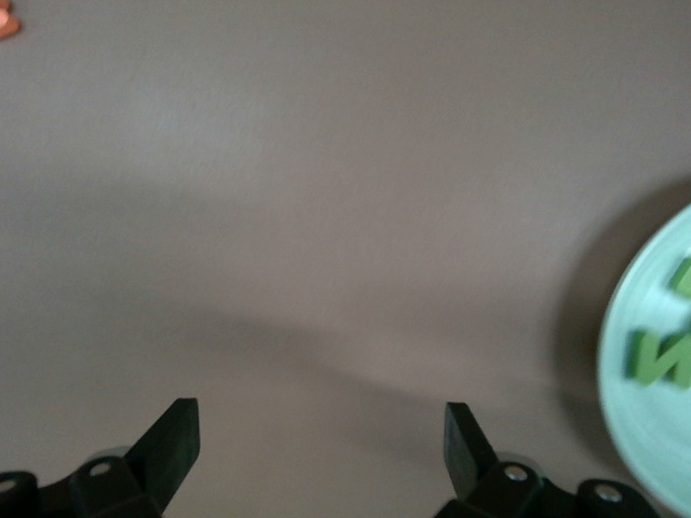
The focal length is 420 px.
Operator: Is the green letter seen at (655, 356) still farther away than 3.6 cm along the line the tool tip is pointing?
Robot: yes
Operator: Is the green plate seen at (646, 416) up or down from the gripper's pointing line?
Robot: down
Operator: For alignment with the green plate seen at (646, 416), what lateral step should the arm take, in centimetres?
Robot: right: 17.7 cm
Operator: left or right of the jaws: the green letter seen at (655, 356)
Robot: right
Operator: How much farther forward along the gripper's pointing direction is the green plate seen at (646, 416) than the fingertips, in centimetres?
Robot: 6.7 cm
